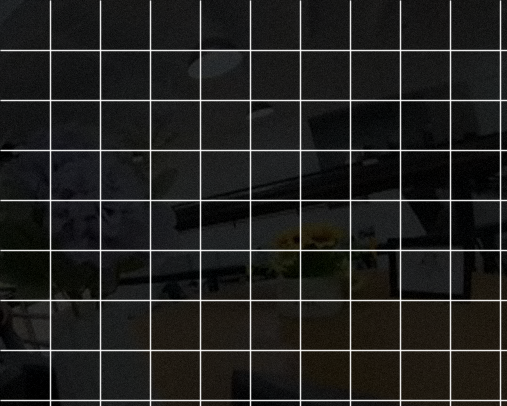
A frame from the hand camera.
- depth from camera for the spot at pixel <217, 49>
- 217.6 centimetres
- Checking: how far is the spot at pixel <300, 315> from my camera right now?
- 52.2 centimetres
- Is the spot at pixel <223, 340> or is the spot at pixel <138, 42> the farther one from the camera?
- the spot at pixel <138, 42>
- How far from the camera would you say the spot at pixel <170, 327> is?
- 55.2 centimetres
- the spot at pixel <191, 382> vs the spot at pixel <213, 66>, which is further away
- the spot at pixel <213, 66>
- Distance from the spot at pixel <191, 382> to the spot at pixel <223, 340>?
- 12.4 centimetres
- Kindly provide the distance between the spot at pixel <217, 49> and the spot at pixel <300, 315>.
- 218.9 centimetres
